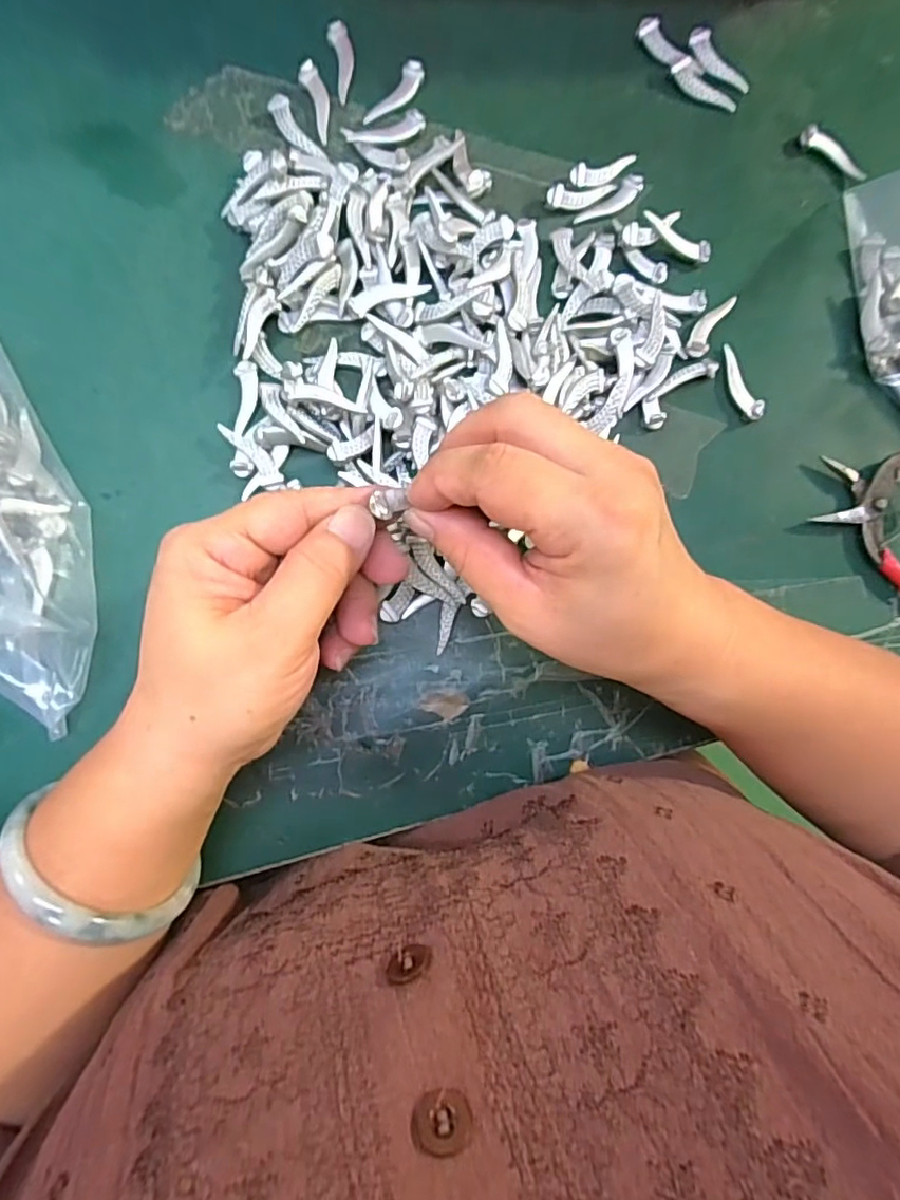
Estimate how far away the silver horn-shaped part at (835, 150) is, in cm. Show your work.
Endpoints: (801, 132), (865, 179)
Actual span ≈ 4.2 cm
Span in the image = √((865 − 801)² + (179 − 132)²) = 79 px
Focal length ≈ 620 px
Distance from the camera = focal length × actual span / span in the image = 620 × 4.2 / 79 = 33.0 cm
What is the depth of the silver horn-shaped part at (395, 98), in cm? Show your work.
Endpoints: (417, 60), (367, 125)
Actual span ≈ 4.0 cm
Span in the image = √((417 − 367)² + (125 − 60)²) = 82 px
Distance from the camera = focal length × actual span / span in the image = 620 × 4.0 / 82 = 30.2 cm
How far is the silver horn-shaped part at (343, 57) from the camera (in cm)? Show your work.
Endpoints: (331, 22), (346, 104)
Actual span ≈ 4.1 cm
Span in the image = √((346 − 331)² + (104 − 22)²) = 83 px
Distance from the camera = focal length × actual span / span in the image = 620 × 4.1 / 83 = 30.6 cm
